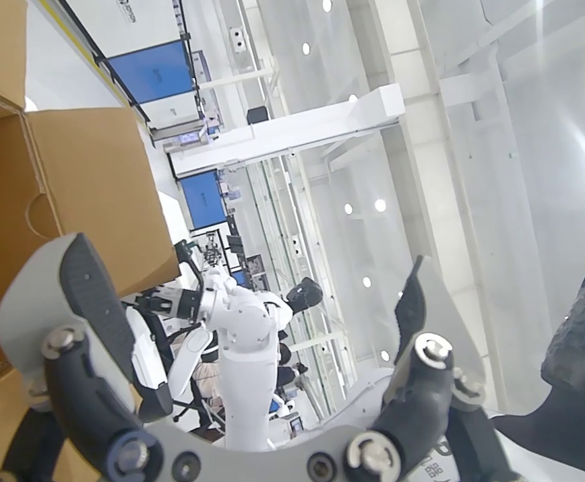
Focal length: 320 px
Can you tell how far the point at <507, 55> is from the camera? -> ~420.0 centimeters.
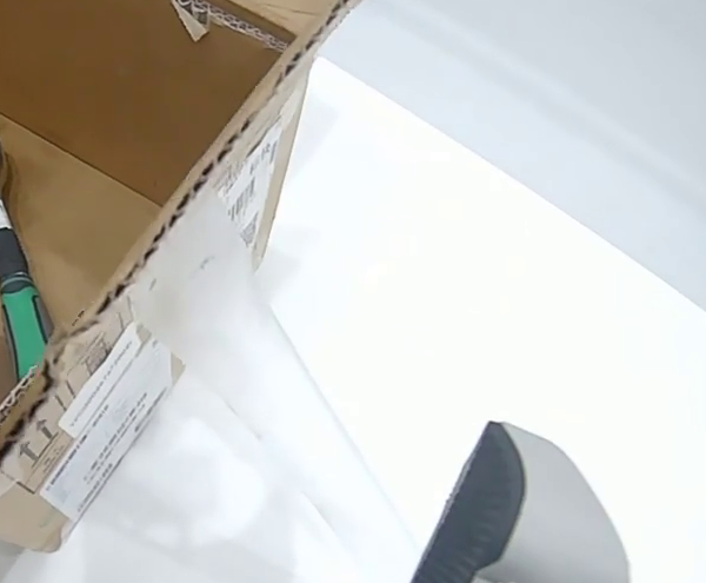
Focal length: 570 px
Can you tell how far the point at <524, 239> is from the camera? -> ~45.0 centimeters.
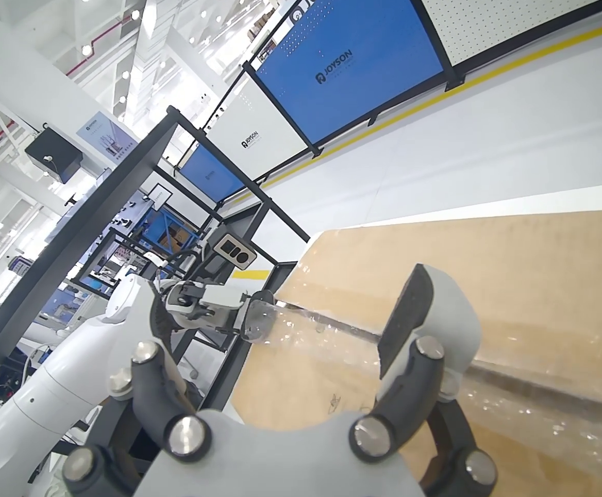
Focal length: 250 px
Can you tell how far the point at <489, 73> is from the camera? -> ~166.1 centimeters.
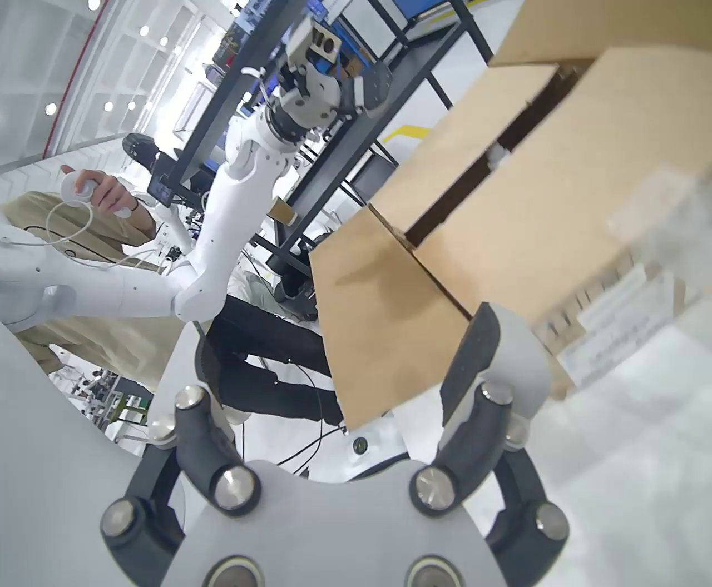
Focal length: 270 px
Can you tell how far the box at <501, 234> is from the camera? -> ~20.1 centimeters.
